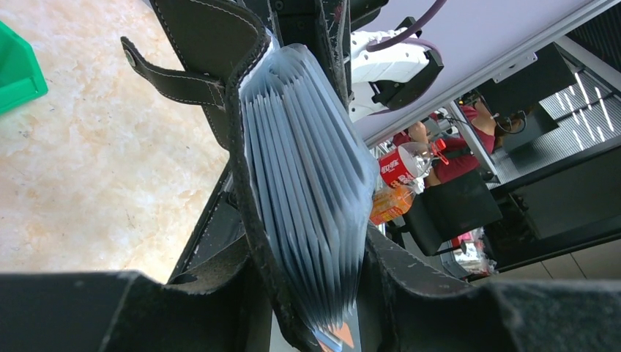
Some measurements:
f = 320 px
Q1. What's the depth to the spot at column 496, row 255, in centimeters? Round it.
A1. 449

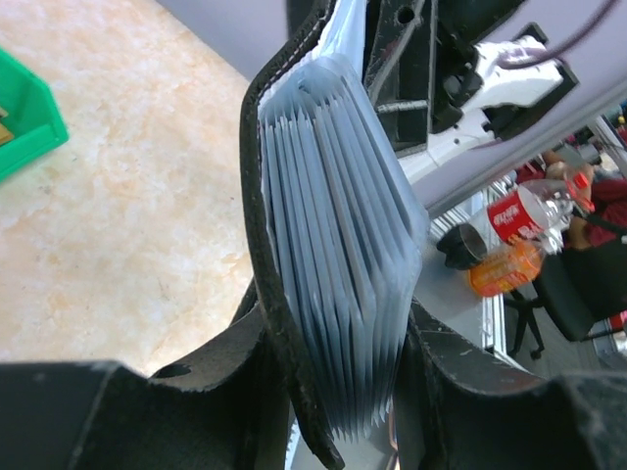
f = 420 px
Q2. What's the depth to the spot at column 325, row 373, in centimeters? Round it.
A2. 9

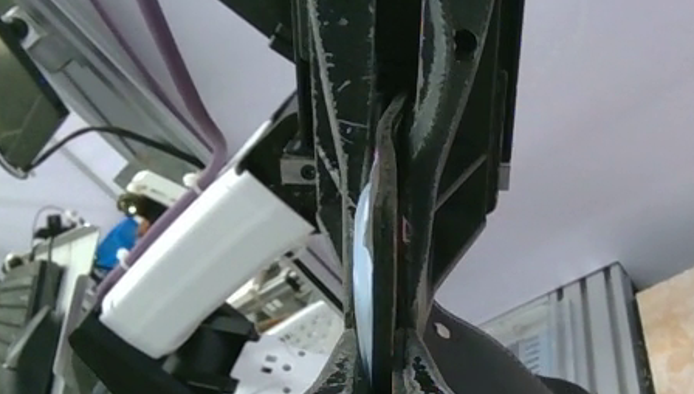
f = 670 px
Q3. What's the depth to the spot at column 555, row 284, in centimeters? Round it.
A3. 76

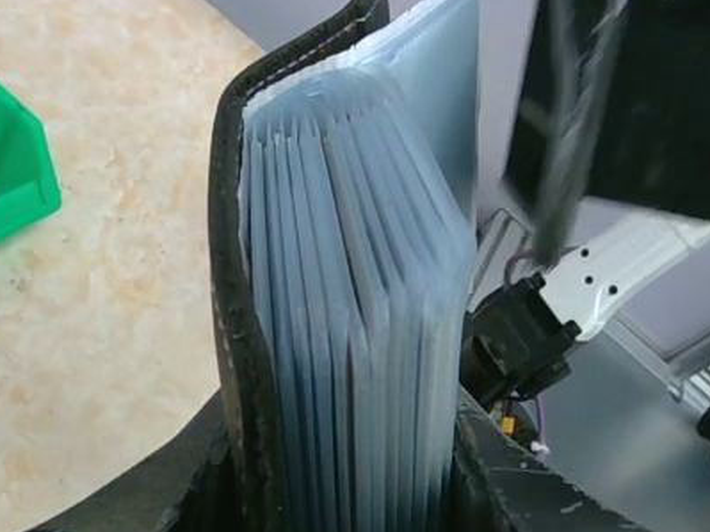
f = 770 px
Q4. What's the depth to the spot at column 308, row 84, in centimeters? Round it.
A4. 10

